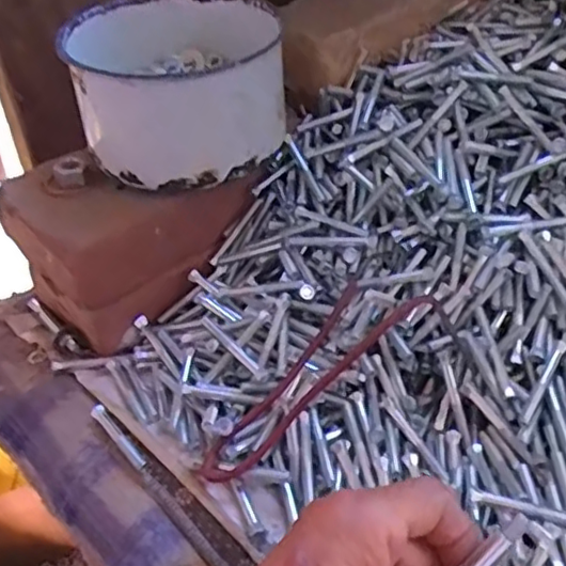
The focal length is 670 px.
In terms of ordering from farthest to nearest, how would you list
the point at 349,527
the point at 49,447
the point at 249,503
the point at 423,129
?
1. the point at 423,129
2. the point at 49,447
3. the point at 249,503
4. the point at 349,527

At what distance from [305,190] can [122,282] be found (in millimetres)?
142

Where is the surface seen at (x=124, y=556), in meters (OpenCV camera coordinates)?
(-0.084, 0.144, 0.354)

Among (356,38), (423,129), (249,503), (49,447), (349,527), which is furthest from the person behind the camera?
(356,38)

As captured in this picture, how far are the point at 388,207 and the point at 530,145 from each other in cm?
10.5

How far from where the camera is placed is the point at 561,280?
1.348ft

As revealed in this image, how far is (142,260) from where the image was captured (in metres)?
0.45

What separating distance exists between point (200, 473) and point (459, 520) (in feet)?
0.50

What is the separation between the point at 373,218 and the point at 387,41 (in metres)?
0.15

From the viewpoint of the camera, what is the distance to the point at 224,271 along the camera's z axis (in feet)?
1.56

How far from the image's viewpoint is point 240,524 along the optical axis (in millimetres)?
359

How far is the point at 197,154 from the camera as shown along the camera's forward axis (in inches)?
16.60

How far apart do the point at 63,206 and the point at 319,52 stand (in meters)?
0.22

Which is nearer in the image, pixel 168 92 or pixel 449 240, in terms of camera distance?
pixel 168 92

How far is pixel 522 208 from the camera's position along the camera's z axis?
0.44 m

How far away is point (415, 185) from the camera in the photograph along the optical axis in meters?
0.44

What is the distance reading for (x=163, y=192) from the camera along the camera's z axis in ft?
1.43

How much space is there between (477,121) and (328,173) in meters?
0.11

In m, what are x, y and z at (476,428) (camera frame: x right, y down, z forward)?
(0.115, 0.086, 0.399)

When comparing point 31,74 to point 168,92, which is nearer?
point 168,92

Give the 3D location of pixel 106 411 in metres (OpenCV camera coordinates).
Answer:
(-0.109, 0.079, 0.413)

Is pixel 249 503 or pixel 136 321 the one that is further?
pixel 136 321

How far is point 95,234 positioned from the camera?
0.42 m
